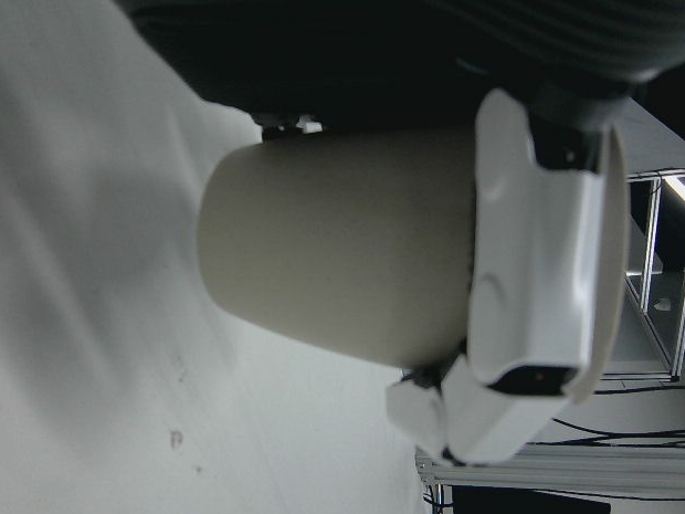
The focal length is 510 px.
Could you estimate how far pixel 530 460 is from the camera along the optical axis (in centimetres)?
73.4

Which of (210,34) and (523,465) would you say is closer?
(210,34)

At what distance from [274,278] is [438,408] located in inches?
1.88

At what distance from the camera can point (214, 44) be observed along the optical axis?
83mm

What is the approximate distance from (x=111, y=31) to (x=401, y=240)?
13.6 cm

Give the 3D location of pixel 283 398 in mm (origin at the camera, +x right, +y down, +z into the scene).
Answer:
(-33, 79, 287)

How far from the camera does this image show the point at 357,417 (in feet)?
1.45

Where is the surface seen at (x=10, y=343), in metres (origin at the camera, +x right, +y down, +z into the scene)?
(-0.081, 0.021, 0.125)

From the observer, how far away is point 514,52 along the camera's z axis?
0.236 feet

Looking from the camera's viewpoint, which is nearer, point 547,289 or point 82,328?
point 547,289

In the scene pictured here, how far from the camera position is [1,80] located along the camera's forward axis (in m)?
0.13

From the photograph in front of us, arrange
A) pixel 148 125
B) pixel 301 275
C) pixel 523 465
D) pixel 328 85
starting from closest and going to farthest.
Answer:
pixel 328 85 → pixel 301 275 → pixel 148 125 → pixel 523 465

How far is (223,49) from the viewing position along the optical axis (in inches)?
3.31

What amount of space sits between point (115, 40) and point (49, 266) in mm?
86

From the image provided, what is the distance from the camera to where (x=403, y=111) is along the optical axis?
0.10 metres

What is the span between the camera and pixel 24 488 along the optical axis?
125mm

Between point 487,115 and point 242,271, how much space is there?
7.2 cm

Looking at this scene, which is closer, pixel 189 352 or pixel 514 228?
pixel 514 228

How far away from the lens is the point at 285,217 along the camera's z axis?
0.391 ft

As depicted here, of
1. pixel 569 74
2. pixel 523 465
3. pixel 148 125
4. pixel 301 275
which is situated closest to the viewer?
pixel 569 74

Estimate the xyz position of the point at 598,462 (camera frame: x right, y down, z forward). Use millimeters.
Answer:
(355, 285, 708)

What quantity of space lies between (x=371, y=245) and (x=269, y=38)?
4.6 centimetres

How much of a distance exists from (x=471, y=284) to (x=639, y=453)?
2.485 ft
